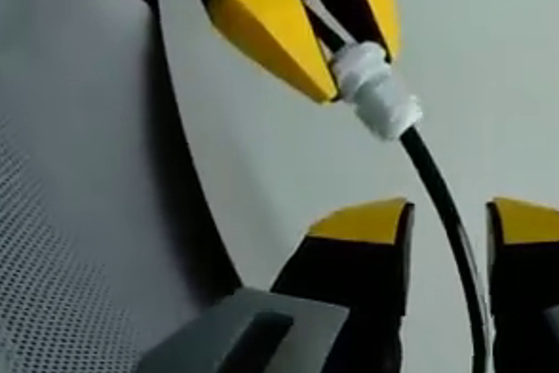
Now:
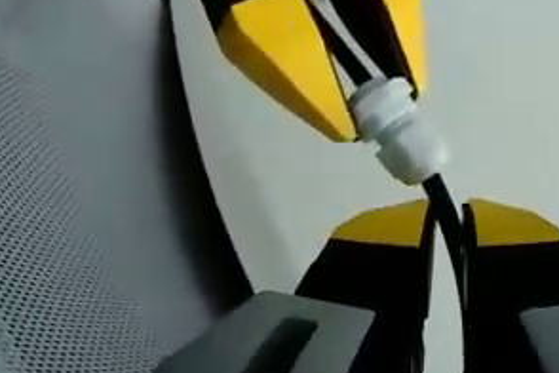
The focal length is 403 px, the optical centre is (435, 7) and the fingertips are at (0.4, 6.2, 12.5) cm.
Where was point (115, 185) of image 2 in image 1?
[107, 188]
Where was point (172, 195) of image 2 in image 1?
[162, 199]
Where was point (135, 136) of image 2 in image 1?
[127, 141]
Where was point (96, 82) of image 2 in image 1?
[89, 89]
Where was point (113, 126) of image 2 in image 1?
[105, 131]
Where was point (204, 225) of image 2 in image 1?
[192, 226]
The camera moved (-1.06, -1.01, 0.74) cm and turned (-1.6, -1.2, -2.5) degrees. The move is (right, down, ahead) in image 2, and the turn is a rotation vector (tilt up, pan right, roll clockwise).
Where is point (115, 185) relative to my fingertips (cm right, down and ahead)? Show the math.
Same point in image 1: (107, 188)
Lens distortion: too large to triangulate
Depth by eye ~ 18.5 cm
Right of the camera ~ -21.4 cm
Down from the camera ~ 11.9 cm
Offset = (right, down, depth) - fingertips = (-21.4, 11.9, 18.5) - (0.4, 6.2, 12.5) = (-21.8, 5.7, 6.0) cm
Between the fingers? no
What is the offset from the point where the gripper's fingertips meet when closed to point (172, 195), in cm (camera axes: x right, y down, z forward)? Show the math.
Same point in image 1: (162, 199)
Lens distortion: large, but it mostly cancels out here
With the camera's turn undone = (162, 199) rotated by (1.6, 1.2, 2.5) degrees = (170, 171)
Parallax in y = 171 - 195 = -24 px
Pixels from centre = 171 - 7 = 164 px
Depth = (focal length * move down - pixels from centre * move ahead) / parallax = (403 * (-1.01) - 164 * 0.74) / (-24) = (-407.03 - 121.36) / (-24) = -528.39 / (-24) = 22.0 cm
Right of the camera ~ -18.8 cm
Down from the camera ~ 13.5 cm
Offset = (right, down, depth) - fingertips = (-18.8, 13.5, 22.0) - (0.4, 6.2, 12.5) = (-19.2, 7.3, 9.5) cm
Between the fingers? no
